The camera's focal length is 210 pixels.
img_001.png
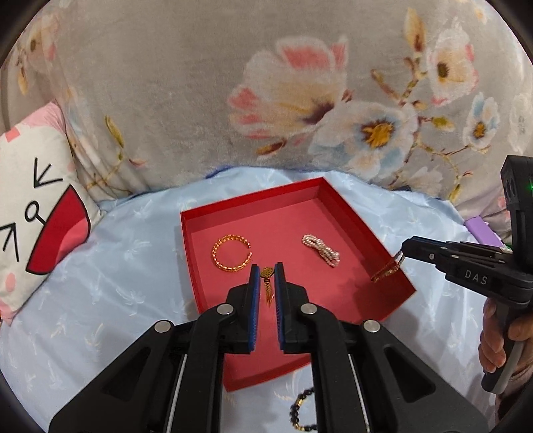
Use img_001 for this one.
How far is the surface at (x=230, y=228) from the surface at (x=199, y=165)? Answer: About 5.7 inches
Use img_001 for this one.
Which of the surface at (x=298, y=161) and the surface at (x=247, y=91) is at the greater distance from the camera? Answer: The surface at (x=298, y=161)
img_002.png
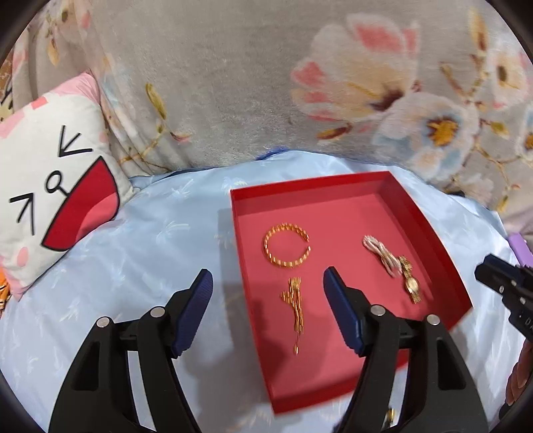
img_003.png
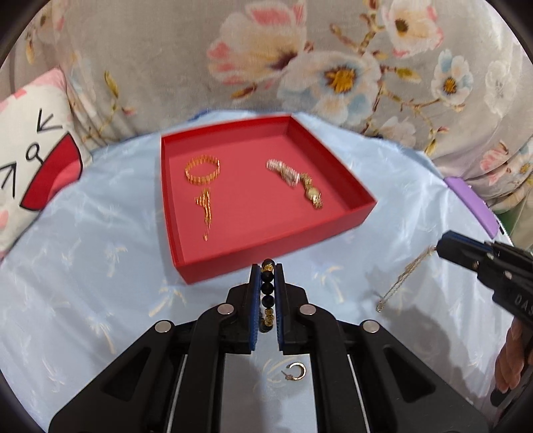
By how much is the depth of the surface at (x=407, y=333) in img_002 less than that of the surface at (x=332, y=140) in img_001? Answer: 10.9 inches
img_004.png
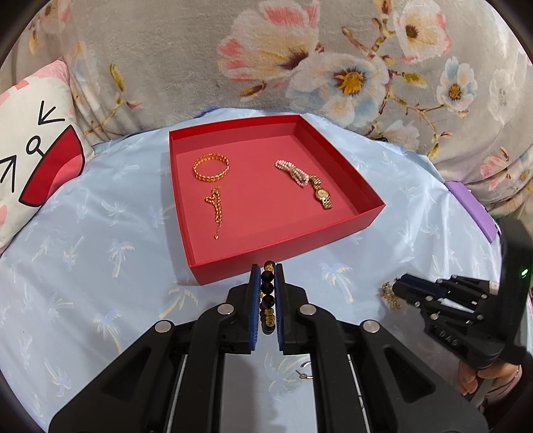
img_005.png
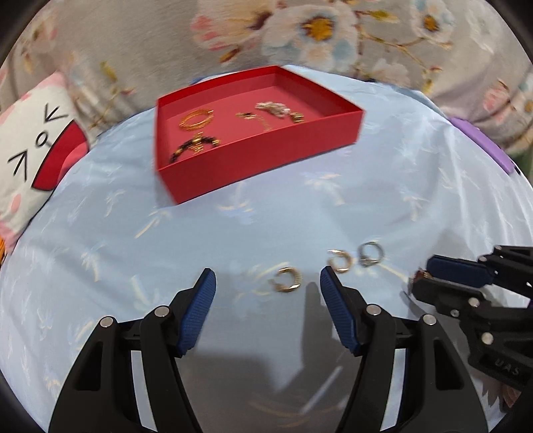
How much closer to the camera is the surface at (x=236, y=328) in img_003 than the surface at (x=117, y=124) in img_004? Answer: 11.0 inches
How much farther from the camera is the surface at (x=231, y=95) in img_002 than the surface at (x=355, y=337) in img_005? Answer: 7.8 inches
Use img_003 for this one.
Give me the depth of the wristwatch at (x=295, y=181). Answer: About 12.0 inches
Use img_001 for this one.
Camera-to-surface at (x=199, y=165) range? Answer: About 14.6 inches
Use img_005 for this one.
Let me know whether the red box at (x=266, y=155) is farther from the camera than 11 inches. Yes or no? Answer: No
